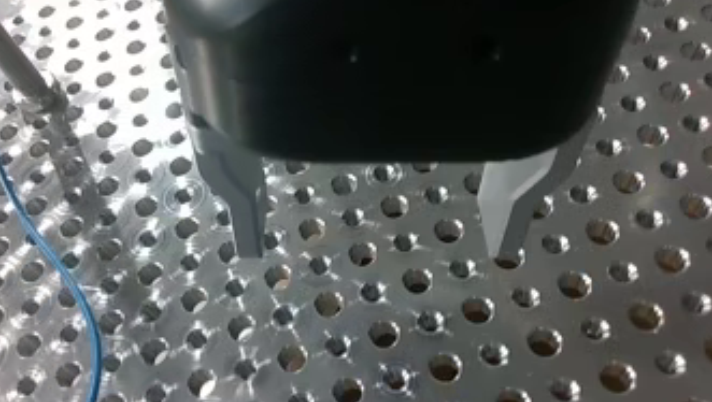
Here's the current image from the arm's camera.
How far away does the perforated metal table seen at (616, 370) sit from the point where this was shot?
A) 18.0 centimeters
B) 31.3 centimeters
A
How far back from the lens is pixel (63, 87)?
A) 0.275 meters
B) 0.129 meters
A
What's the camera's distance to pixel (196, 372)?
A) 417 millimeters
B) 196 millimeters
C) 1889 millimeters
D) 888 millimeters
B
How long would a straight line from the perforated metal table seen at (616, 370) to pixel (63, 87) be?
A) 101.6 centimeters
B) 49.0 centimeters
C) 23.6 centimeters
C
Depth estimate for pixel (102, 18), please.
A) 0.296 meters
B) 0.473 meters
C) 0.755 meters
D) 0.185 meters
A
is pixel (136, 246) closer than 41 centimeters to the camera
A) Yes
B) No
A
